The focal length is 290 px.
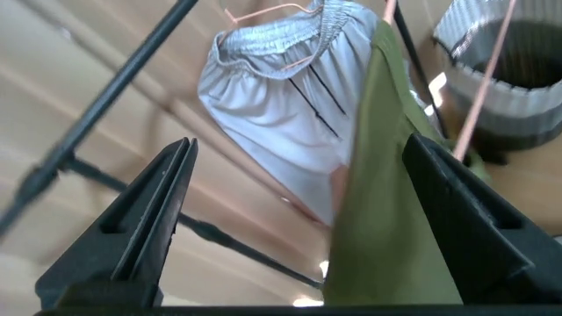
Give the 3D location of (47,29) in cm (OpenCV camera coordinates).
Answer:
(-40.1, -21.9, 49.1)

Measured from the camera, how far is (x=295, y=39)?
1.793 feet

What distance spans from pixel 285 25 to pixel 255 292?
37.14 inches

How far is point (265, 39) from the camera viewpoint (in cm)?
56.1

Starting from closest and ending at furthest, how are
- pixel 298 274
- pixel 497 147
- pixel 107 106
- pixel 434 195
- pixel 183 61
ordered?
pixel 434 195, pixel 107 106, pixel 183 61, pixel 298 274, pixel 497 147

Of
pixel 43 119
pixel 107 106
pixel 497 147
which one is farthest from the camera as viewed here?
pixel 497 147

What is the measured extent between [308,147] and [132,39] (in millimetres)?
509

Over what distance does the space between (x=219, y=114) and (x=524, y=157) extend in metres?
1.169

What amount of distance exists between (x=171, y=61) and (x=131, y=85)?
112mm

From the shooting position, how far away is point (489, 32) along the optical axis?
110.8cm

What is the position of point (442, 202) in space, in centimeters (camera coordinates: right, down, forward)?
(7.5, 2.1, 12.9)

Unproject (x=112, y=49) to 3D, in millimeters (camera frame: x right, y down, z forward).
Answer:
(-324, -207, 552)

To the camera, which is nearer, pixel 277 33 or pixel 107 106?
pixel 107 106

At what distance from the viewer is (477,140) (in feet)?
3.831

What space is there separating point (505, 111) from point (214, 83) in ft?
2.930

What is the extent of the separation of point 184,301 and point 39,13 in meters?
0.762

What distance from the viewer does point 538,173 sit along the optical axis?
3.427 feet

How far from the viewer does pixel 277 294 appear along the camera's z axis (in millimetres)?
1190

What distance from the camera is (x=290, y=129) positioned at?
0.786 meters

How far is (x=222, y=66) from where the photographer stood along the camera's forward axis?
0.596 metres

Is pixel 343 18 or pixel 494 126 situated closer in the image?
pixel 343 18

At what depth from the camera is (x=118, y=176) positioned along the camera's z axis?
2.100 ft

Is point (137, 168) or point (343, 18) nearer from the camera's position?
point (343, 18)
